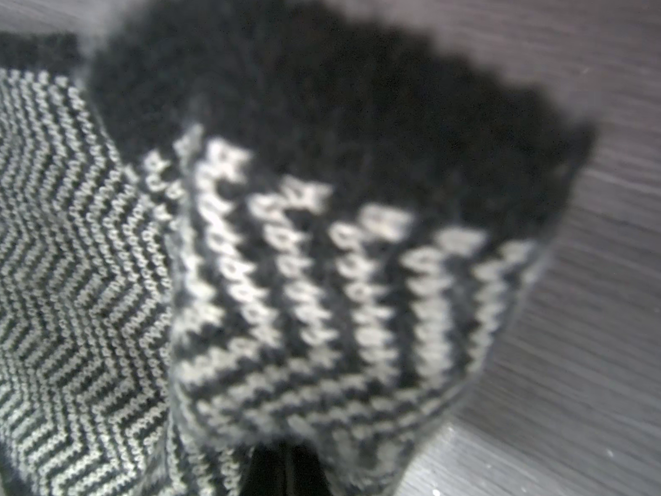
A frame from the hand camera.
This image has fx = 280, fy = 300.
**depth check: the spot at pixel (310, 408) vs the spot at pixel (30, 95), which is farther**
the spot at pixel (30, 95)

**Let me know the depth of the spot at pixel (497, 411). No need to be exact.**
9 centimeters

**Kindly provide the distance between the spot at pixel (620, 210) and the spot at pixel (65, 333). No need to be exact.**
22 centimeters

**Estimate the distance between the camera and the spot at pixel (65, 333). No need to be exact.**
13 centimeters

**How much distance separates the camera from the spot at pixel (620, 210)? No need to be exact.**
8 centimeters

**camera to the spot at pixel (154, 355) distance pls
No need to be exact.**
12 centimeters

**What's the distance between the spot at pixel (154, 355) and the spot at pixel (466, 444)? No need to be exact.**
12 centimeters

